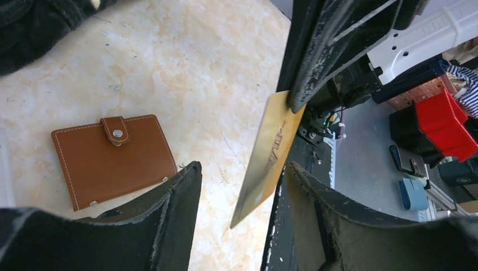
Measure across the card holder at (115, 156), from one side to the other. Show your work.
Actual size ≈ 8.2 cm
Edge pixels: (103, 118), (126, 193)
Size in the image = √((126 - 103)² + (193 - 118)²) = 78 px
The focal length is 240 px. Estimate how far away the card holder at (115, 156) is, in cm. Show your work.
Distance = focal length · actual size / size in the image = 240 · 8.2 / 78 = 25.2 cm
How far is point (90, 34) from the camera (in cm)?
29.8
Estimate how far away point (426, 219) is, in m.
0.656
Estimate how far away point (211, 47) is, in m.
0.419
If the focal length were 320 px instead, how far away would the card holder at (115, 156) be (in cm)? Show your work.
Distance = focal length · actual size / size in the image = 320 · 8.2 / 78 = 33.6 cm
